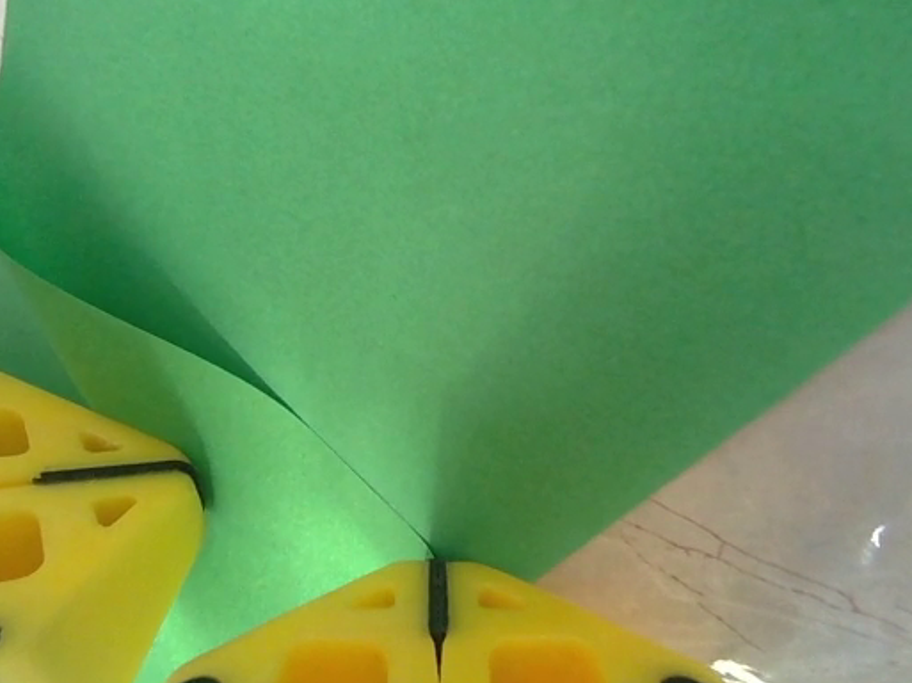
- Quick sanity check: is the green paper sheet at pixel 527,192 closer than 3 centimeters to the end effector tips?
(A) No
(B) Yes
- A
